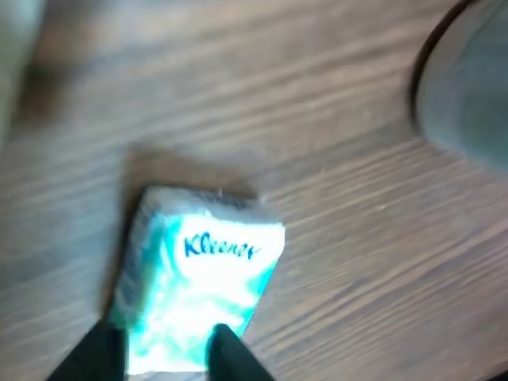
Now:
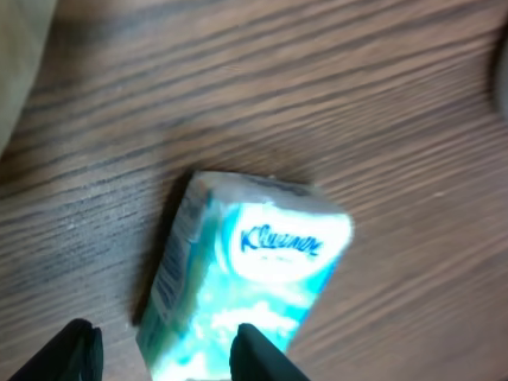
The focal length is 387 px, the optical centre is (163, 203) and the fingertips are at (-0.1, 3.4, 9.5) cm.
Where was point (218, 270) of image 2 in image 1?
[165, 272]
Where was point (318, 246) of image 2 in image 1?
[256, 252]
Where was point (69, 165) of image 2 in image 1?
[41, 183]
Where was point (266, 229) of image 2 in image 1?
[206, 237]
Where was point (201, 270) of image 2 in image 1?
[151, 272]
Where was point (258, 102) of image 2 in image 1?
[202, 129]
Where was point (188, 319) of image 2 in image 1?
[144, 315]
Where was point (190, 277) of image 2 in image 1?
[143, 278]
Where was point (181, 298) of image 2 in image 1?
[138, 297]
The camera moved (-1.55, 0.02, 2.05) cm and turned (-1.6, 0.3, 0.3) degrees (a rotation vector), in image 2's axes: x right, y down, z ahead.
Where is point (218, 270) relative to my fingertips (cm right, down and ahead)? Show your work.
In image 1: (165, 272)
Lens distortion: small
Corrected for the turn = (165, 272) rotated by (1.6, -0.3, -0.3) degrees = (163, 261)
Parallax in x = 163 − 218 = -55 px
Pixels from centre = 163 − 163 = 0 px
Depth = (focal length × move right − pixels from centre × move ahead) ÷ parallax = (387 × (-1.55) − 0 × 2.05) ÷ (-55) = (-599.85 − 0) ÷ (-55) = -599.85 ÷ (-55) = 10.9 cm
Right of the camera = (x − centre x) × depth ÷ focal length = (218 − 163) × 10.9 ÷ 387 = 1.5 cm
Down from the camera = (y − centre y) × depth ÷ focal length = (270 − 203) × 10.9 ÷ 387 = 1.9 cm
Offset = (right, down, depth) − fingertips = (1.5, 1.9, 10.9) − (-0.1, 3.4, 9.5) = (1.6, -1.5, 1.4) cm
Would closing now pinch that exact spot? no
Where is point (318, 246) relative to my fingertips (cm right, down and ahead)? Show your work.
In image 1: (256, 252)
Lens distortion: small
Corrected for the turn = (256, 252) rotated by (1.6, -0.3, -0.3) degrees = (254, 241)
Parallax in x = 254 − 318 = -64 px
Pixels from centre = 254 − 163 = 91 px
Depth = (focal length × move right − pixels from centre × move ahead) ÷ parallax = (387 × (-1.55) − 91 × 2.05) ÷ (-64) = (-599.85 − 186.55) ÷ (-64) = -786.4 ÷ (-64) = 12.3 cm
Right of the camera = (x − centre x) × depth ÷ focal length = (318 − 163) × 12.3 ÷ 387 = 4.9 cm
Down from the camera = (y − centre y) × depth ÷ focal length = (246 − 203) × 12.3 ÷ 387 = 1.4 cm
Offset = (right, down, depth) − fingertips = (4.9, 1.4, 12.3) − (-0.1, 3.4, 9.5) = (5.0, -2.0, 2.8) cm
Would closing now pinch that exact spot? no
